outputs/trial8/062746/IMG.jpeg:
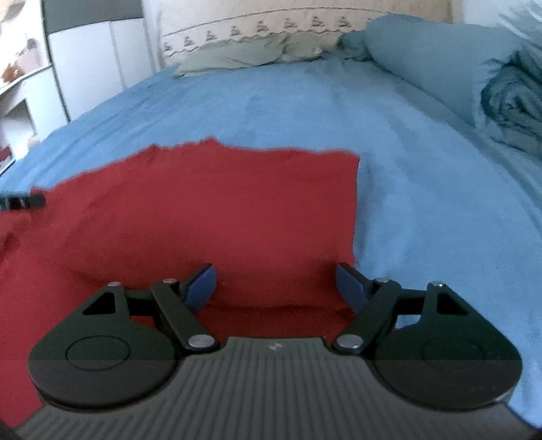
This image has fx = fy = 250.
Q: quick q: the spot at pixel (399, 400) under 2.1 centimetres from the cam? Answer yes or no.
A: no
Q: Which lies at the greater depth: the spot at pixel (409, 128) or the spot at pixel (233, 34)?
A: the spot at pixel (233, 34)
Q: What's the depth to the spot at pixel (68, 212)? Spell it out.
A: twenty-two centimetres
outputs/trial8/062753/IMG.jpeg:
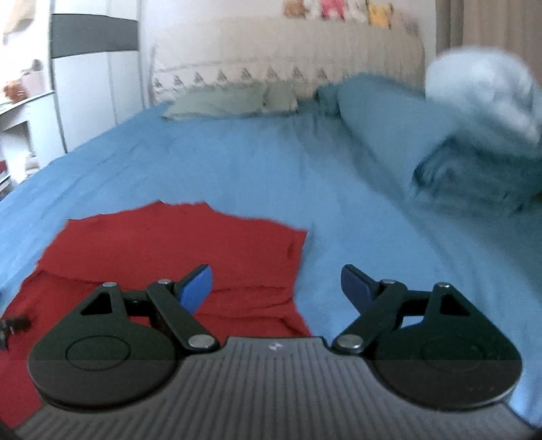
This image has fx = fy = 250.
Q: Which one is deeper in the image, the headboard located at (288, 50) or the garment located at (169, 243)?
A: the headboard
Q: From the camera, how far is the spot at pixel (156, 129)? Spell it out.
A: ninety-seven centimetres
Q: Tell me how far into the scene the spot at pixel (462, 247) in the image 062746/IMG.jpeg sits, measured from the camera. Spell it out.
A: sixteen centimetres
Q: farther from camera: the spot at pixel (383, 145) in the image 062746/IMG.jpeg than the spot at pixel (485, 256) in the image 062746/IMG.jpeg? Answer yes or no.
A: yes
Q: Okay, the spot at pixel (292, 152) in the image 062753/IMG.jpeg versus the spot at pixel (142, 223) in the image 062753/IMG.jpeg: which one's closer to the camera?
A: the spot at pixel (142, 223) in the image 062753/IMG.jpeg
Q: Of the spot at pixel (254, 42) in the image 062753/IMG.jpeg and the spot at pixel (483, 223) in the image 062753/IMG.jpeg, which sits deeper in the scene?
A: the spot at pixel (254, 42) in the image 062753/IMG.jpeg
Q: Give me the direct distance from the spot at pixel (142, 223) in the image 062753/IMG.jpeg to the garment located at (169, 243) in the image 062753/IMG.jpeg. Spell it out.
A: nine centimetres
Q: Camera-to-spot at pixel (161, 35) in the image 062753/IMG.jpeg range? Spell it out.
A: one hundred twenty-six centimetres
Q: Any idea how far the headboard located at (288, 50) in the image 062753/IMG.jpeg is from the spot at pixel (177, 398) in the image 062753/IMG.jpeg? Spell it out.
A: one hundred sixty-eight centimetres
